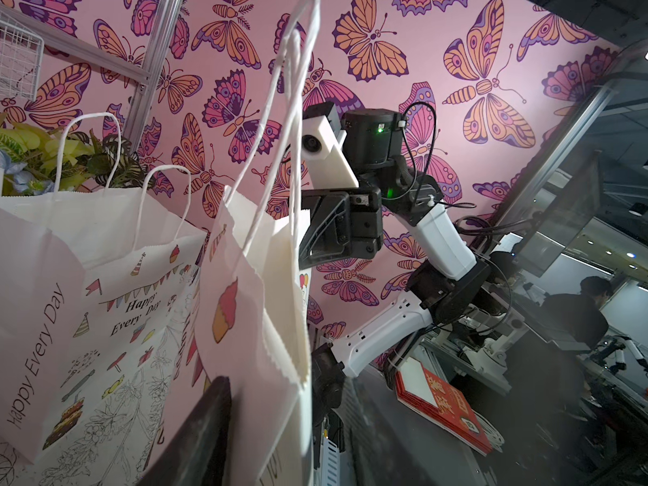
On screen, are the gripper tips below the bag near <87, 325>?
Yes.
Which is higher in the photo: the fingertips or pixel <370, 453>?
The fingertips.
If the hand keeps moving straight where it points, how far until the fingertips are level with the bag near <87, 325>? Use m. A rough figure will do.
Around 0.16 metres.
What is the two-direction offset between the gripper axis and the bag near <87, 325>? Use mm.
Left 212 millimetres and down 118 millimetres.
